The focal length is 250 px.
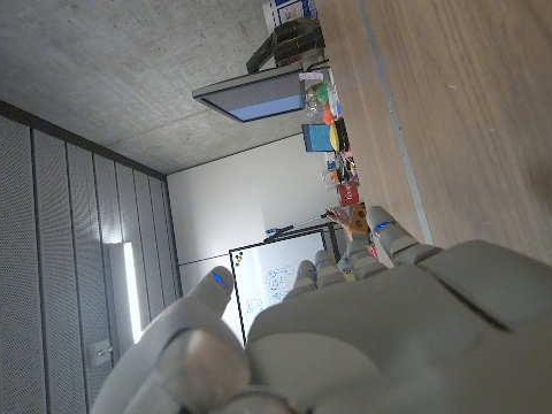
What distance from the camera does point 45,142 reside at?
57.40 inches

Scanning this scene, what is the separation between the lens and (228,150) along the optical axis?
7.938 feet

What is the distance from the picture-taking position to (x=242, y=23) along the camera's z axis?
1.213 m

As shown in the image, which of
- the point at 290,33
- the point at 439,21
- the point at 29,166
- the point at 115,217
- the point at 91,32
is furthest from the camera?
the point at 115,217

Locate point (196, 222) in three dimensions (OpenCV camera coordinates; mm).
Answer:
(-799, 147, 2484)

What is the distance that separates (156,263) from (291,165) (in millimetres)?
1460

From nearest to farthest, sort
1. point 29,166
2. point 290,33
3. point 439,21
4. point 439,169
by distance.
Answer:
1. point 439,21
2. point 439,169
3. point 290,33
4. point 29,166

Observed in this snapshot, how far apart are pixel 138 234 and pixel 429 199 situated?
219.6 cm

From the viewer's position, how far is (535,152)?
122mm

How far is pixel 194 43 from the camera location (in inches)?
49.13

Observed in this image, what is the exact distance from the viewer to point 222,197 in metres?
2.477

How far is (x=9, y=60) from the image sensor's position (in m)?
1.083

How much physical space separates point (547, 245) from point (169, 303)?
2.450 metres

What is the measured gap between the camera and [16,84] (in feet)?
3.968

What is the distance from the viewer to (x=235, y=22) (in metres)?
1.198

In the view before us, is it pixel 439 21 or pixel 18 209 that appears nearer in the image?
pixel 439 21

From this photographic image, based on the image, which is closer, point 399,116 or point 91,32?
point 399,116

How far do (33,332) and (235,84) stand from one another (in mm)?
1435

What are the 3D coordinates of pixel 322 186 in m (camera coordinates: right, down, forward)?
(0.414, -0.161, 2.345)

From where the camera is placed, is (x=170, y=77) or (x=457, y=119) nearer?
(x=457, y=119)

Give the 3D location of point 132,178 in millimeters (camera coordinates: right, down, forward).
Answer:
(-1224, -216, 2117)

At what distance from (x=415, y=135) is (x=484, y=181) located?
0.295 ft

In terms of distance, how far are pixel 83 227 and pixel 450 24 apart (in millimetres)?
1949
